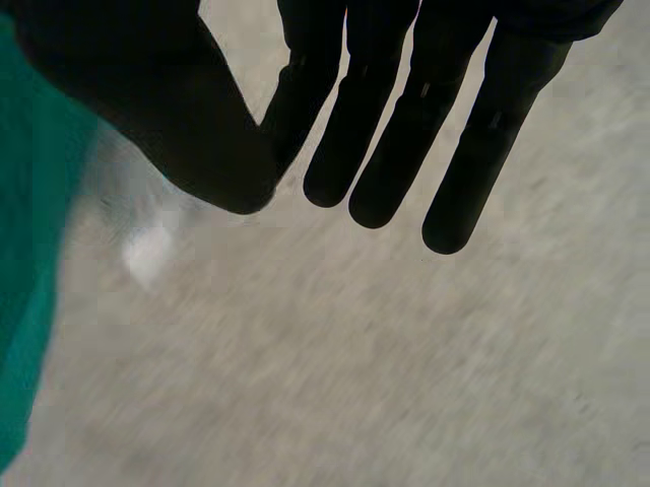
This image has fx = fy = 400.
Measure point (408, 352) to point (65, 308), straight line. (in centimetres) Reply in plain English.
Estimated: 46.6 cm.
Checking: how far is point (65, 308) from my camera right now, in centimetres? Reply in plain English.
Point (65, 308) sits about 52.4 cm away.
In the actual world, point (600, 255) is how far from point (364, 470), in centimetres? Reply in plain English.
They're about 47.7 cm apart.
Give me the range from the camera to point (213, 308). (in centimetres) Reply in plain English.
Approximately 53.7 cm.
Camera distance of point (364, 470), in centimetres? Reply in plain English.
That's 53.4 cm.
